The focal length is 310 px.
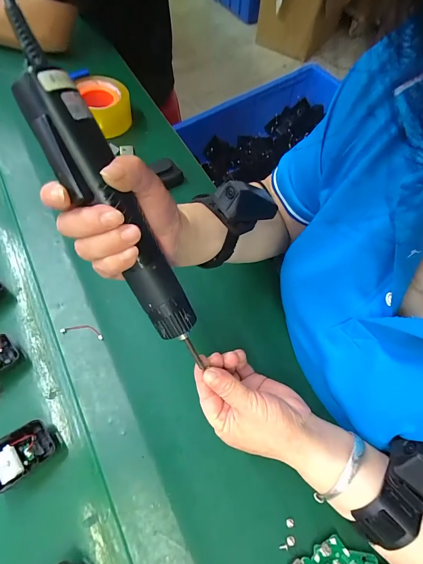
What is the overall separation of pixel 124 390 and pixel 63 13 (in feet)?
2.166

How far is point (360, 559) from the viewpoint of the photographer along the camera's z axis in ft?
0.946

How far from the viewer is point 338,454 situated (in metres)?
0.252

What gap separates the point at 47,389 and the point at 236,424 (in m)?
0.228

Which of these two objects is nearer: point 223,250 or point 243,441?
point 243,441

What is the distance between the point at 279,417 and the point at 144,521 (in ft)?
0.572

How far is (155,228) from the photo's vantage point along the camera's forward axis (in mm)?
240

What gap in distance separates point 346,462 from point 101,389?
25.1cm

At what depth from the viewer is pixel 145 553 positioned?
0.281 meters

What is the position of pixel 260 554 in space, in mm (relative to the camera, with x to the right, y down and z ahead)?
(47, 259, 291)

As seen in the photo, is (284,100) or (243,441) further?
(284,100)

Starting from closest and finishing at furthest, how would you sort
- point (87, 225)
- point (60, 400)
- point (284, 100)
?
1. point (87, 225)
2. point (60, 400)
3. point (284, 100)

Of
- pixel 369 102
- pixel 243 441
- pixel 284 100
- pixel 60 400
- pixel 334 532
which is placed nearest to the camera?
pixel 369 102

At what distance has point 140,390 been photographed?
347 mm

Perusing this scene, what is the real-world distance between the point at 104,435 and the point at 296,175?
34.0 cm

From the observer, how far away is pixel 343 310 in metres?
0.267

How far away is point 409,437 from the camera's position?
9.22 inches

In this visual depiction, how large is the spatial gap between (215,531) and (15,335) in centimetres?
31.1

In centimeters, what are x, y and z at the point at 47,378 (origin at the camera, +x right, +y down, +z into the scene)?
(-19.2, 11.2, 35.8)

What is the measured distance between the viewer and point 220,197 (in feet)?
0.906

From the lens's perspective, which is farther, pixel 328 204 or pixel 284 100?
pixel 284 100

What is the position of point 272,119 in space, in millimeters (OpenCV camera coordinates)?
(213, -566, 1080)

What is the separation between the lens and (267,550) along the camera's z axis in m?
0.293
